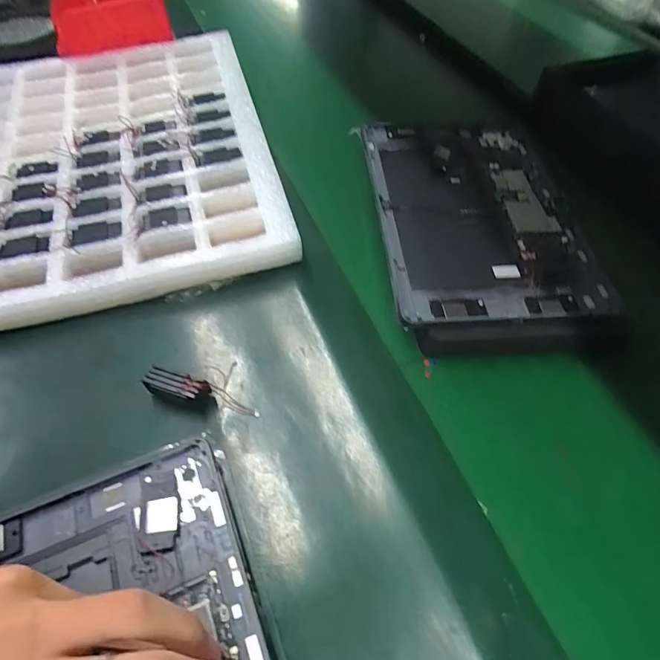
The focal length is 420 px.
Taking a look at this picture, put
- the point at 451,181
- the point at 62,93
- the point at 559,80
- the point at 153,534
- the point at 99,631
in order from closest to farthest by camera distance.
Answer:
the point at 99,631 < the point at 153,534 < the point at 451,181 < the point at 62,93 < the point at 559,80

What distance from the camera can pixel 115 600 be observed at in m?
0.167

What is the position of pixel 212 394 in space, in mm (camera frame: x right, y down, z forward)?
(-76, 42, 274)

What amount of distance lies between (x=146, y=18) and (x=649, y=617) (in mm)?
702

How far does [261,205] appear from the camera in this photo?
13.09 inches

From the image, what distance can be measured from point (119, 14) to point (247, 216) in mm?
398

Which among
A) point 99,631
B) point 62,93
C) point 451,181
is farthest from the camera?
point 62,93

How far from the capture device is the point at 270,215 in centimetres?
32.4

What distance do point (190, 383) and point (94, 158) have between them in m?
0.261

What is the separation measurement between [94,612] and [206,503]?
7.3 centimetres

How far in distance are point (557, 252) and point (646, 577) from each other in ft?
0.740

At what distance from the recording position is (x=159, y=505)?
0.223 meters

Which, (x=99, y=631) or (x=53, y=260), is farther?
(x=53, y=260)

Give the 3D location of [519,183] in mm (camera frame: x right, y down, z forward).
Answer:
(172, -132, 383)

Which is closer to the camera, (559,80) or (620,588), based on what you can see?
(620,588)

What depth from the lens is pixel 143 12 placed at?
493 mm

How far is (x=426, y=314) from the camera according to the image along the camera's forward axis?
0.290 m

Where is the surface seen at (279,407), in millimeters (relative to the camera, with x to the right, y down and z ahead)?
(-32, 50, 272)

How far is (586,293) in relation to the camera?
315 millimetres

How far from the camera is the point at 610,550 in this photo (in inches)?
9.80

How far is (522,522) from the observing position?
0.256m

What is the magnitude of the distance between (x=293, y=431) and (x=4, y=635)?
156mm

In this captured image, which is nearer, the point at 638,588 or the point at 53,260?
the point at 638,588
